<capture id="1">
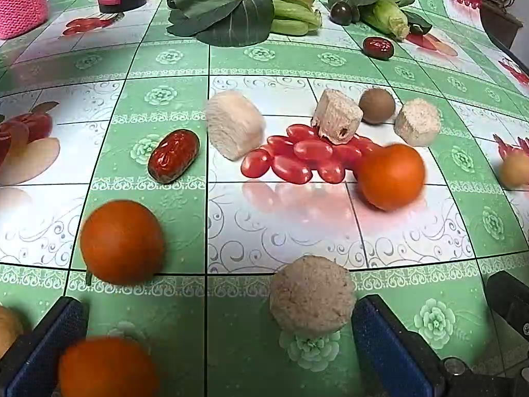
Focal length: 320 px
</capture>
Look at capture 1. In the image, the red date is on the left.
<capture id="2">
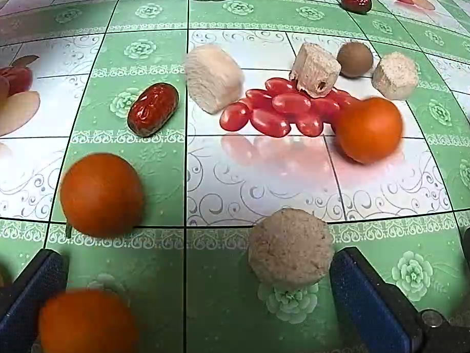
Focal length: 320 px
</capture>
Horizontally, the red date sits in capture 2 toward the left.
